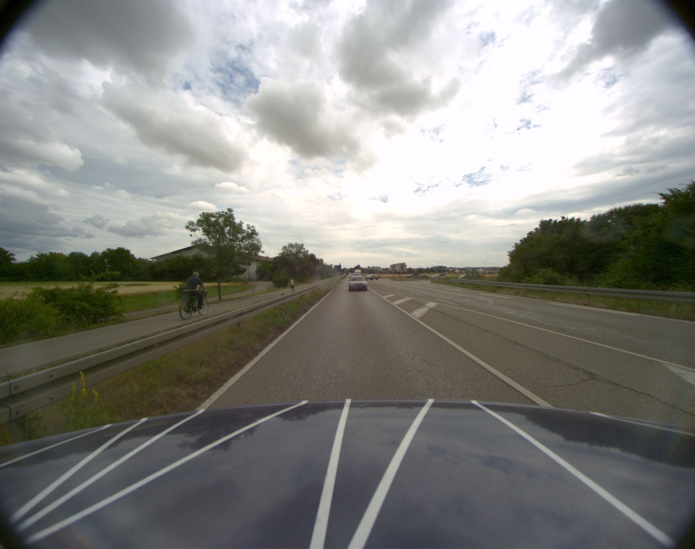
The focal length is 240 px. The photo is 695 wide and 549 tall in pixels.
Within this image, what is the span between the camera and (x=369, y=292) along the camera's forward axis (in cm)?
2191

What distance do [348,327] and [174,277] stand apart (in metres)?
60.0

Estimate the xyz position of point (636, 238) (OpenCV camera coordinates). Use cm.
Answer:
(1643, -219, 1396)

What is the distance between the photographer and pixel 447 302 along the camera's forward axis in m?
13.1

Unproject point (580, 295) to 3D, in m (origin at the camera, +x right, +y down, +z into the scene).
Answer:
(10.34, 0.80, 10.90)

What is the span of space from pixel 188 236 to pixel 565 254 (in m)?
32.4

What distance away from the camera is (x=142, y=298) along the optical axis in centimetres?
2343

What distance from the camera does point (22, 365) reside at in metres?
5.03

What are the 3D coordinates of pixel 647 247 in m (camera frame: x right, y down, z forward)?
(16.17, -1.60, 13.19)

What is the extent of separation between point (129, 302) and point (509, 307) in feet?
90.0

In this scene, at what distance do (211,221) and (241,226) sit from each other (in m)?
2.01

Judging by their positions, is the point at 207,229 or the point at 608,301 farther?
the point at 207,229

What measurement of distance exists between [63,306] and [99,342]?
341 centimetres

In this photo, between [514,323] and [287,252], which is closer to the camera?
[514,323]

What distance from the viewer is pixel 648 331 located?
249 inches

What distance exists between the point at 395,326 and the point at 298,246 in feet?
151

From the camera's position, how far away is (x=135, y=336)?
24.1ft

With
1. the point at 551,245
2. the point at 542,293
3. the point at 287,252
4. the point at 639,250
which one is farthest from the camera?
the point at 287,252

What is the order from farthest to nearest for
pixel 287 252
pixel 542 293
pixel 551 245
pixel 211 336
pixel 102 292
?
pixel 287 252
pixel 551 245
pixel 542 293
pixel 102 292
pixel 211 336

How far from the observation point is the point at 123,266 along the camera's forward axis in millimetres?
52398

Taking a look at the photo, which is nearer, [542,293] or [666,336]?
[666,336]

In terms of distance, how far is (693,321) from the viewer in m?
6.77

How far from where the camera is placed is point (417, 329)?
7.20m
